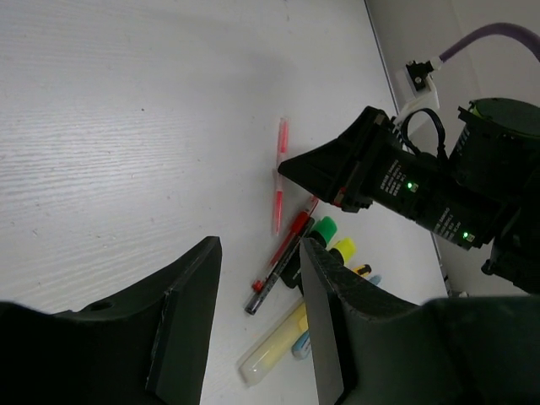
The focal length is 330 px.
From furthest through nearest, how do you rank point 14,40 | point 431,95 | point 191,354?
point 431,95 > point 14,40 > point 191,354

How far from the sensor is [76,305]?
22.7 cm

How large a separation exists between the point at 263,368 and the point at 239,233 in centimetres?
13.4

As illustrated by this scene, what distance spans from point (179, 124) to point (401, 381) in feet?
0.990

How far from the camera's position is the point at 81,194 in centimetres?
24.3

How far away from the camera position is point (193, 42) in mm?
337

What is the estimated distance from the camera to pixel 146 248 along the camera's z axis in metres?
0.268

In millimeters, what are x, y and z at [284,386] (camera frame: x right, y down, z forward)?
(13, 184, 337)

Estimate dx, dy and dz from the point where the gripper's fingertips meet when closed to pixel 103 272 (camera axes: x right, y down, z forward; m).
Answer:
(-0.119, 0.032, 0.093)

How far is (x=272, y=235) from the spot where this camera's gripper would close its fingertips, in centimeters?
21.5

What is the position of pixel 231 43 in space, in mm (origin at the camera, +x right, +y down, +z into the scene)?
(-46, -186, 373)

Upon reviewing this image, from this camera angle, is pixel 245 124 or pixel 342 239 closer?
pixel 245 124

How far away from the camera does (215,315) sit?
29.9 centimetres

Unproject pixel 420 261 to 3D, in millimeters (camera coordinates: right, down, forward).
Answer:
(268, 97, 595)

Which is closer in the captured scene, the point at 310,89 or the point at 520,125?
the point at 520,125

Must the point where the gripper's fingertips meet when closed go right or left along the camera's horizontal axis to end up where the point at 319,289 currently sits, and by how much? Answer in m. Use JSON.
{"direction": "right", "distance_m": 0.019}

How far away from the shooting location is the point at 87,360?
4.9 cm

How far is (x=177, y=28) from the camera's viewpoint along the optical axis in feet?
1.070

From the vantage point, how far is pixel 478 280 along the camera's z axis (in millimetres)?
681

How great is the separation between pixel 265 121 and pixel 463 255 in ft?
1.792

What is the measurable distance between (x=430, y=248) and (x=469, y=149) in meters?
0.449

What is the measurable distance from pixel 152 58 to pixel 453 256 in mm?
684

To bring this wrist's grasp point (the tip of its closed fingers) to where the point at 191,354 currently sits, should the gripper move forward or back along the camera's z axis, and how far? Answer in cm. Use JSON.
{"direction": "back", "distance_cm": 5.3}

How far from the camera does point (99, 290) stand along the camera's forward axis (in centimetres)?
23.9

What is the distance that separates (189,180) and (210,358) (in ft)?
0.522

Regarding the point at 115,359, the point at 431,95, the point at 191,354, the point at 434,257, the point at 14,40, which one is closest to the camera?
the point at 115,359

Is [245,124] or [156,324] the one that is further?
[245,124]
